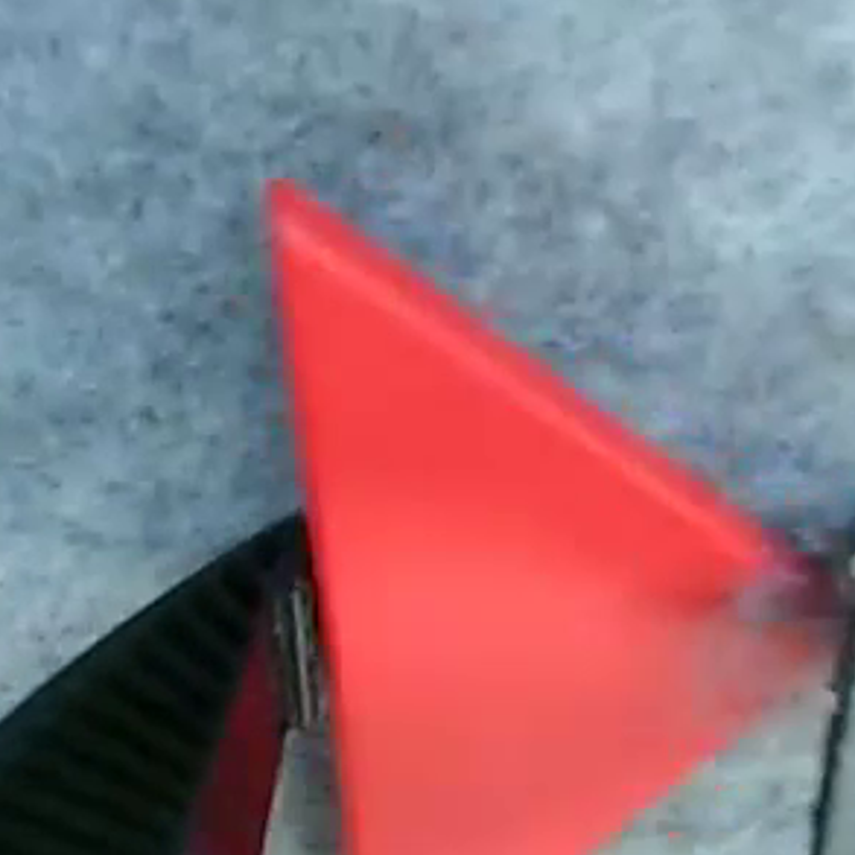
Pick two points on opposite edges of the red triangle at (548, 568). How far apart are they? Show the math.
Real span ≈ 3.9 cm
Endpoints: (318, 596), (772, 542)
Span in pixels = √((772 - 318)² + (596 - 542)²) = 457 px
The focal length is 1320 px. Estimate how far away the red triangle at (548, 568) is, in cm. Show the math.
Depth = focal length · real span / span in pixels = 1320 · 3.9 / 457 = 11.3 cm
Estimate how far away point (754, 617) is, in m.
0.12
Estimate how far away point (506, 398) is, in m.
0.10
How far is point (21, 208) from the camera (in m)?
0.10
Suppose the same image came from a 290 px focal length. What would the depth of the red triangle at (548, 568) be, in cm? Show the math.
Depth = focal length · real span / span in pixels = 290 · 3.9 / 457 = 2.5 cm
